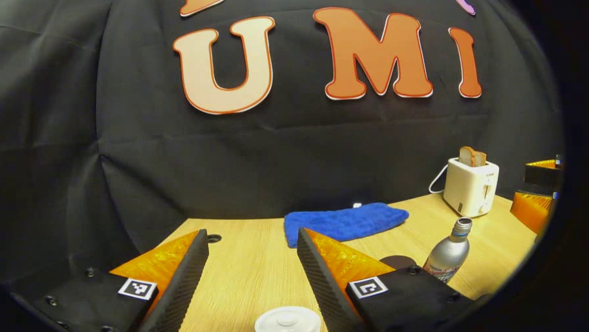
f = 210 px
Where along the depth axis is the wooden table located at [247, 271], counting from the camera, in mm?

410

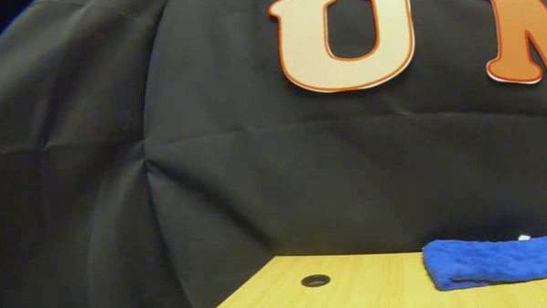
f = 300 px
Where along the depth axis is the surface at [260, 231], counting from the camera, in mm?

646

